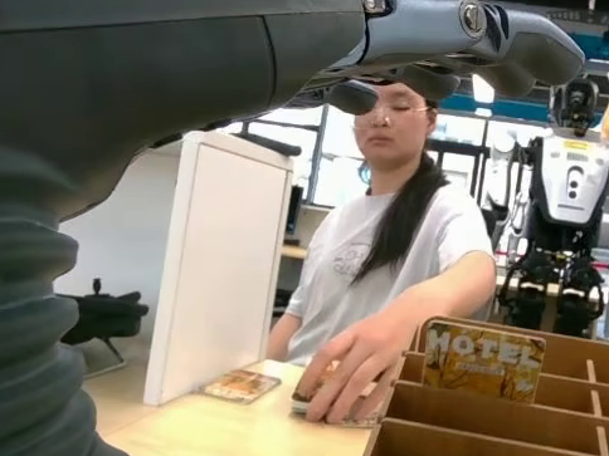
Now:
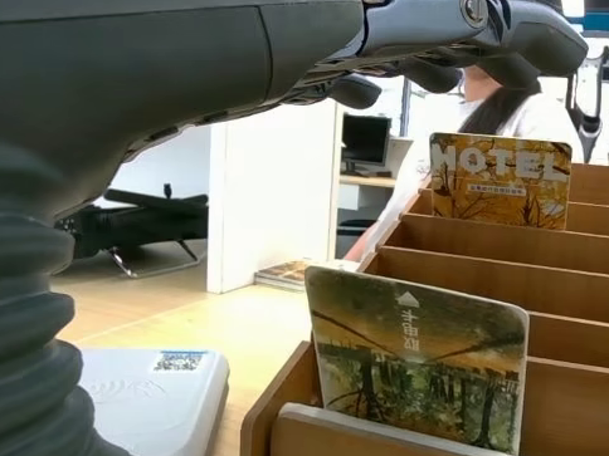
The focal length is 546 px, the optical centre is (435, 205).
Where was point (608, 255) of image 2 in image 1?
[567, 428]
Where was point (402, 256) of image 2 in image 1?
[402, 430]
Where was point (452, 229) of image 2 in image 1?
[440, 399]
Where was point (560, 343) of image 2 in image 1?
out of view
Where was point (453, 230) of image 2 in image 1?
[441, 400]
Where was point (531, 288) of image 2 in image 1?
out of view
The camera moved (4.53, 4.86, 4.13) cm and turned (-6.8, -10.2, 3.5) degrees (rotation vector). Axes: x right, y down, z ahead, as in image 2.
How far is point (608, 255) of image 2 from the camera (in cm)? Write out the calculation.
Same point in image 1: (567, 428)
Lens distortion: small
Corrected for the turn = (567, 428) rotated by (6.8, 10.2, -3.5) degrees = (680, 355)
Parallax in y = 355 - 255 = 100 px
Pixels from centre = 355 - 205 = 150 px
Depth = (focal length × move down - pixels from centre × move ahead) / parallax = (546 × 4.86 - 150 × 4.13) / 100 = (2653.56 - 619.5) / 100 = 2034.06 / 100 = 20.3 cm
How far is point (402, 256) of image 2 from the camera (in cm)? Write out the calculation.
Same point in image 1: (402, 430)
Lens distortion: small
Corrected for the turn = (402, 430) rotated by (6.8, 10.2, -3.5) degrees = (510, 357)
Parallax in x = 510 - 402 = 108 px
Pixels from centre = 510 - 435 = 75 px
Depth = (focal length × move right - pixels from centre × move ahead) / parallax = (546 × 4.53 - 75 × 4.13) / 108 = (2473.38 - 309.75) / 108 = 2163.63 / 108 = 20.0 cm
